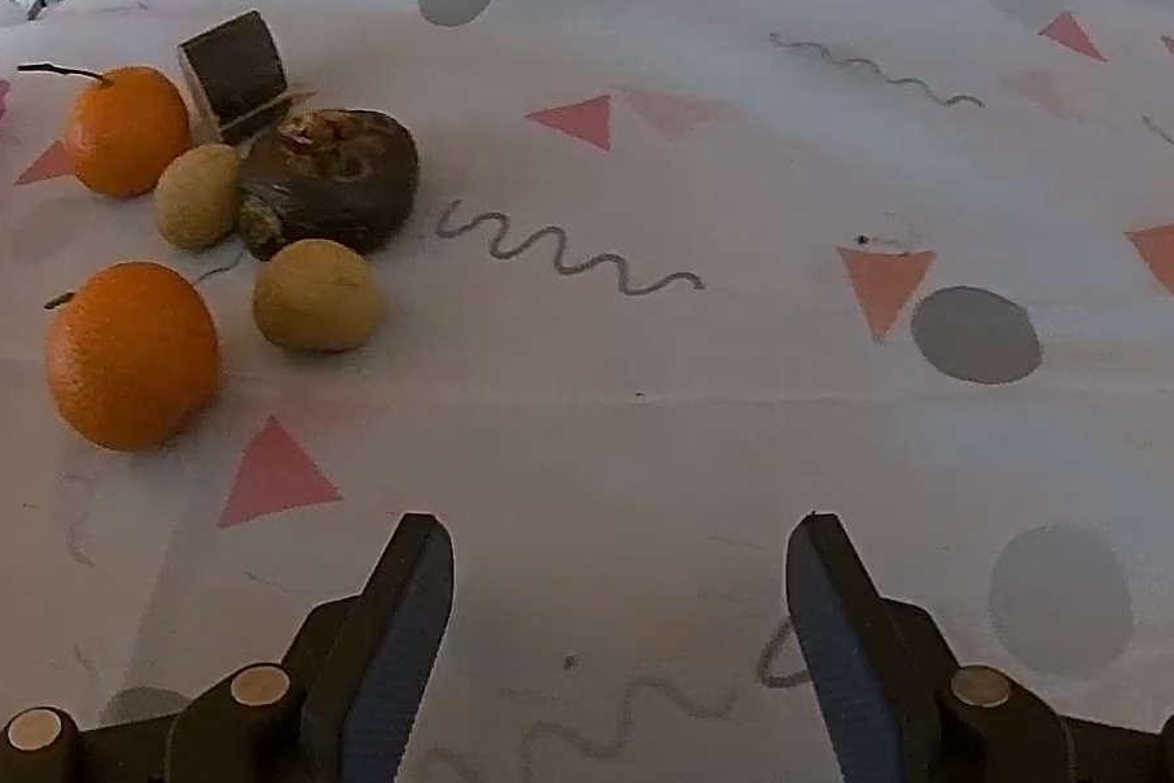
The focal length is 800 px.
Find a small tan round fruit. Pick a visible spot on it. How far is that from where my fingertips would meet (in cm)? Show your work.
Where the fingertips would meet: pixel (623, 533), depth ≈ 12.9 cm
Small tan round fruit: pixel (314, 293), depth ≈ 15.8 cm
Ahead = object depth − fingertip depth = 15.8 − 12.9 = 2.9 cm
Right of the fingertips ≈ -6.4 cm
Down from the fingertips ≈ -4.1 cm
Distance = √(ahead² + right² + down²) = √(2.9² + (-6.4)² + (-4.1)²) = 8.1 cm
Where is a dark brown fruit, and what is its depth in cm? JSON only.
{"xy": [336, 176], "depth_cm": 17.7}
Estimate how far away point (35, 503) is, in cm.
14.0
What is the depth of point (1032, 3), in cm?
25.1
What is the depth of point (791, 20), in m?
0.245
